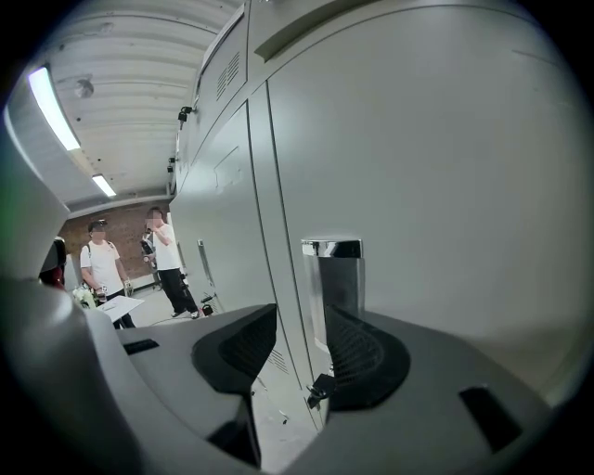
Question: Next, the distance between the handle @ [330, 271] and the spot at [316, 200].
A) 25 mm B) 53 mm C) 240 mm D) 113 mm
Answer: B) 53 mm

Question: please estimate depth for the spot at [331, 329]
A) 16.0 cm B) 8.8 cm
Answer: B) 8.8 cm

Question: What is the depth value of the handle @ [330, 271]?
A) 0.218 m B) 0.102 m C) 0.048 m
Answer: B) 0.102 m

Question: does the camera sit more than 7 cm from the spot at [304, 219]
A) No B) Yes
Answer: B) Yes

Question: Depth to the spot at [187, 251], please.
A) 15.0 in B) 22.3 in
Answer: A) 15.0 in

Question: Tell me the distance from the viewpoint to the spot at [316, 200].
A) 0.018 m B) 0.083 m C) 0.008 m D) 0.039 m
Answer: B) 0.083 m

